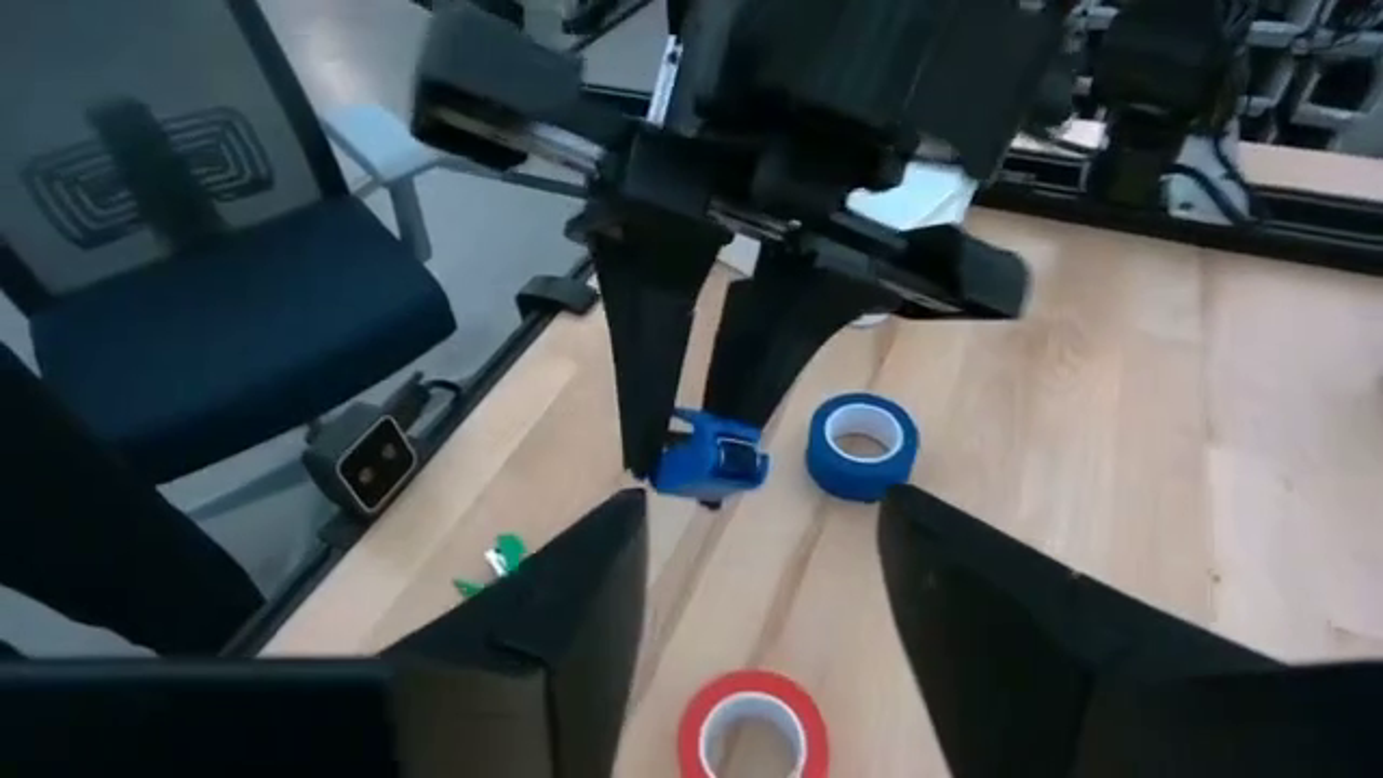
Operator: How far from the camera would you say the blue tape roll at x=852, y=476 is, in inches? Leave out the unit.
Robot: 14.7
Operator: check: width of the blue tape roll at x=852, y=476 < 5 in?
Robot: Yes.
Operator: How far into the scene is the red roll at x=761, y=694, counting from the camera, in inches? Leave out the unit.
Robot: 11.5
